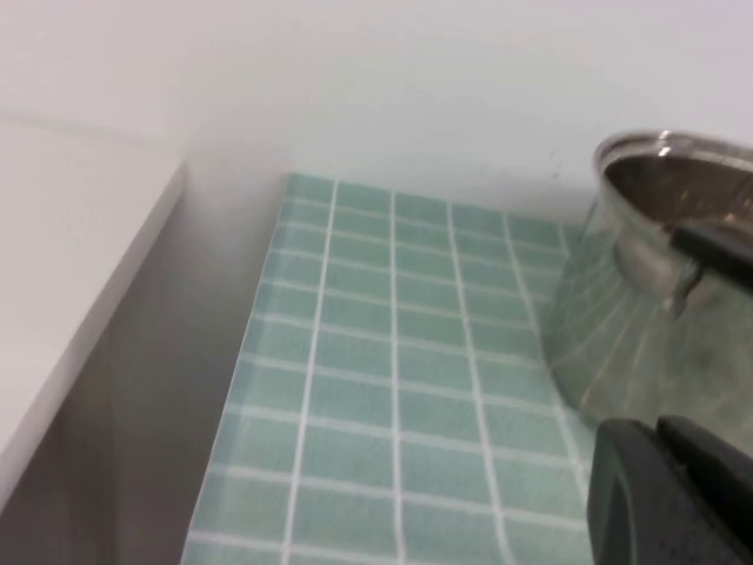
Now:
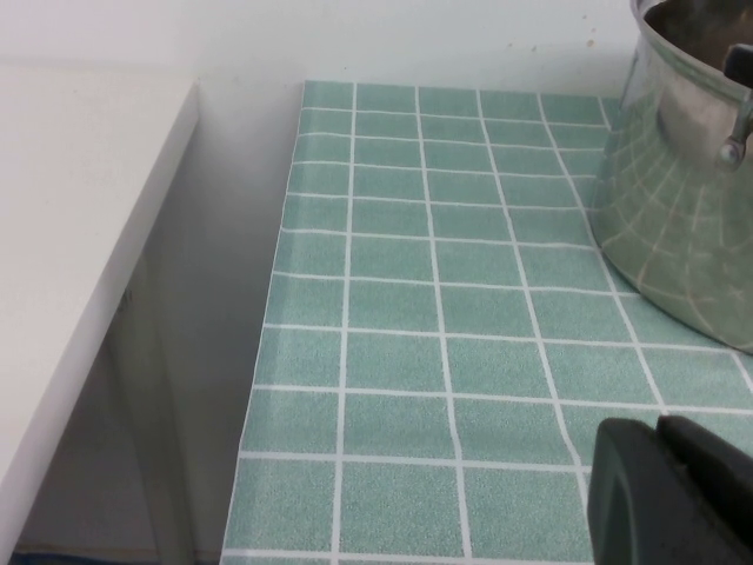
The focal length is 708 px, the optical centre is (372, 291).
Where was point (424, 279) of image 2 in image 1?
[383, 376]
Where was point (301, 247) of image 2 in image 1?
[269, 334]
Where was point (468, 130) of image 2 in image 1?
[438, 238]
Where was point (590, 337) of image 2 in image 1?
[533, 452]
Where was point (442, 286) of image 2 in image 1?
[400, 388]
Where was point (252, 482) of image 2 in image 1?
[198, 564]
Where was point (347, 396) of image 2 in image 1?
[300, 486]
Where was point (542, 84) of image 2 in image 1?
[509, 205]
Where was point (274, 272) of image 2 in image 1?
[241, 356]
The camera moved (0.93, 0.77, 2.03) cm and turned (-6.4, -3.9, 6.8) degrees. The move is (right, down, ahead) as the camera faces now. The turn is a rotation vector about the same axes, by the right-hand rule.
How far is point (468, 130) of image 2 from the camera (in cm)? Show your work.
In image 1: (438, 238)
Lens distortion: small
Corrected for the turn = (438, 238) rotated by (6.4, 3.9, -6.8) degrees = (477, 146)
Parallax in y = 146 − 130 = 16 px
Pixels from centre = 146 − 291 = -145 px
Depth = (focal length × move down − pixels from centre × move ahead) ÷ parallax = (708 × 0.77 − (-145) × 2.03) ÷ 16 = (545.16 − (-294.35)) ÷ 16 = 839.51 ÷ 16 = 52.5 cm
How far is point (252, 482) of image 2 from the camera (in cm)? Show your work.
In image 1: (198, 564)
Lens distortion: small
Corrected for the turn = (198, 564) rotated by (6.4, 3.9, -6.8) degrees = (281, 489)
Parallax in x = 281 − 252 = 29 px
Pixels from centre = 281 − 372 = -91 px
Depth = (focal length × move right − pixels from centre × move ahead) ÷ parallax = (708 × 0.93 − (-91) × 2.03) ÷ 29 = (658.44 − (-184.73)) ÷ 29 = 843.17 ÷ 29 = 29.1 cm
